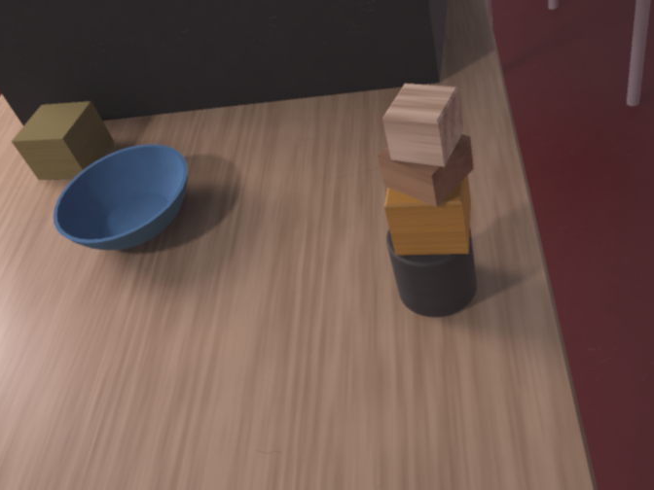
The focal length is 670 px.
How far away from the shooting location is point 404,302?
0.382 metres

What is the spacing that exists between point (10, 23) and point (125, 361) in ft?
1.082

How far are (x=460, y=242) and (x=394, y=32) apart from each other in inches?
9.09

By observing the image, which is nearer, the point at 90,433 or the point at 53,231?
the point at 90,433

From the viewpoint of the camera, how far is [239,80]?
55.7 cm

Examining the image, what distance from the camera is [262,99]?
568 millimetres

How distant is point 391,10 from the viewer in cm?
49.0

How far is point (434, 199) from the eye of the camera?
0.313 meters

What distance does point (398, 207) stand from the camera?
0.324m

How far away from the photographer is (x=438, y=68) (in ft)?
1.719

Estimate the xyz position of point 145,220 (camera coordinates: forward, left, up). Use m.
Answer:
(0.491, 0.135, 0.018)

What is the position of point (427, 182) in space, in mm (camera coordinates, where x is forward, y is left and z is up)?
(308, -46, 29)

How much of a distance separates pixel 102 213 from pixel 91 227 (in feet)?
0.058

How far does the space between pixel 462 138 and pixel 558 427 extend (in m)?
0.142

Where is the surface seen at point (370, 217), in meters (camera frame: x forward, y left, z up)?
(0.443, -0.028, 0.018)

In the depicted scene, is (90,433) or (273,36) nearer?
(90,433)

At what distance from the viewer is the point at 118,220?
0.499m

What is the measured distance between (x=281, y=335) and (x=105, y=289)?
0.143 m

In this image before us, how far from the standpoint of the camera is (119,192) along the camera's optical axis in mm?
514

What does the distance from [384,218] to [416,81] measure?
148mm
